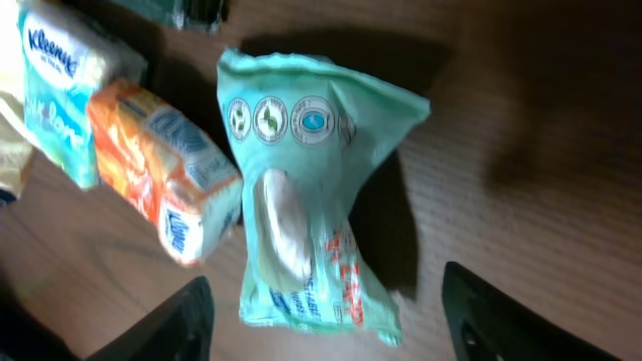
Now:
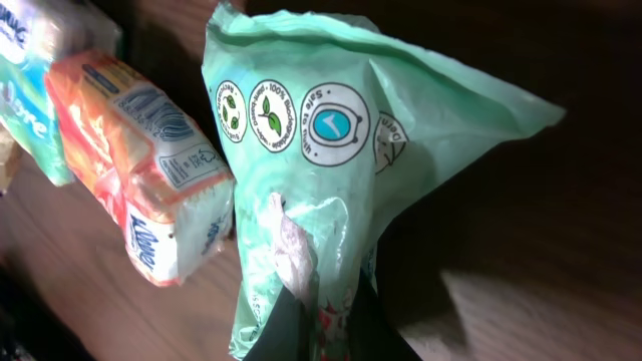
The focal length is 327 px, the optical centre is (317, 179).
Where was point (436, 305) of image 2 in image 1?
[396, 265]
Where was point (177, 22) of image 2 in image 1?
[197, 59]
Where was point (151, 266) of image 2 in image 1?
[182, 248]
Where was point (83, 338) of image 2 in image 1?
[69, 339]
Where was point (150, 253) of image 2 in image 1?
[182, 237]
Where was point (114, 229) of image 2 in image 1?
[119, 227]
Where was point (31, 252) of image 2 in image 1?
[14, 257]
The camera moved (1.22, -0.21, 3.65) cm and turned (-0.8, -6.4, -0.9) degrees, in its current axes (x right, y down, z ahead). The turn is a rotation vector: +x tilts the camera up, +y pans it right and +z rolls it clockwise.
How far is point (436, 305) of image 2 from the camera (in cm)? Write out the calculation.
Match in image 1: (396, 265)
Lens distortion: small
With the camera's turn undone = (396, 265) rotated by (0.8, 6.4, 0.9) degrees = (434, 265)
Parallax in y = 265 − 305 = -40 px
Pixels from centre = 265 − 179 = 86 px
Depth = (focal length × move down − pixels from centre × move ahead) / parallax = (327 × (-0.21) − 86 × 3.65) / (-40) = (-68.67 − 313.9) / (-40) = -382.57 / (-40) = 9.6 cm
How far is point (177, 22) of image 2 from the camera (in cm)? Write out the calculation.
Match in image 1: (197, 59)
Lens distortion: small
With the camera's turn undone = (197, 59) rotated by (0.8, 6.4, 0.9) degrees = (238, 56)
Parallax in x = 238 − 177 = 61 px
Pixels from centre = 238 − 317 = -79 px
Depth = (focal length × move right − pixels from centre × move ahead) / parallax = (327 × 1.22 − (-79) × 3.65) / 61 = (398.94 − (-288.35)) / 61 = 687.29 / 61 = 11.3 cm
